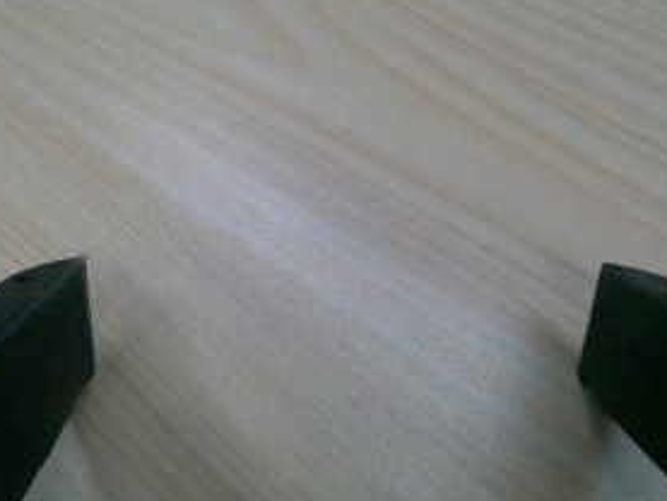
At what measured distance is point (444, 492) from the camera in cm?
9.1

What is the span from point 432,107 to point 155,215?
0.233 feet

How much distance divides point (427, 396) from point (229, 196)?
0.190 feet

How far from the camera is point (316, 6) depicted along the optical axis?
14.4 centimetres

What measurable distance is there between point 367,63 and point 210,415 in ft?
0.31

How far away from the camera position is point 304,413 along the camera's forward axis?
0.10 metres

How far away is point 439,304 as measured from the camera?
10.7 cm

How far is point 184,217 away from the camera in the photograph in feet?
0.36

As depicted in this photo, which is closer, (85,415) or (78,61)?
(85,415)

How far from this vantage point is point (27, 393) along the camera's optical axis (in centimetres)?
6.3

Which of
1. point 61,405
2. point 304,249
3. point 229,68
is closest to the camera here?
point 61,405

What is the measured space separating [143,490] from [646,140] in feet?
0.43

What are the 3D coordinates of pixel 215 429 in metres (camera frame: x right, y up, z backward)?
(-0.021, -0.032, -0.092)

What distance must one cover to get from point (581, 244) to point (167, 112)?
98mm

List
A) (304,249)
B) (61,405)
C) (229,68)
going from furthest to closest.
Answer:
(229,68), (304,249), (61,405)

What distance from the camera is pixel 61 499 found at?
8.5 centimetres

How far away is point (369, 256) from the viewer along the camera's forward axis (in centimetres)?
11.0

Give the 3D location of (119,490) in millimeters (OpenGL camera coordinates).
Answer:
(-36, -41, -86)

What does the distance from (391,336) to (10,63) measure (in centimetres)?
11.7

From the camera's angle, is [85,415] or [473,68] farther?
[473,68]

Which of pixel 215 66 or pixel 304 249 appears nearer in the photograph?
pixel 304 249

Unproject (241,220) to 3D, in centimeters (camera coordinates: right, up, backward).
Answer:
(-2.0, 0.7, -11.2)

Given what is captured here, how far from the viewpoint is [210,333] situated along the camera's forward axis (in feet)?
0.33
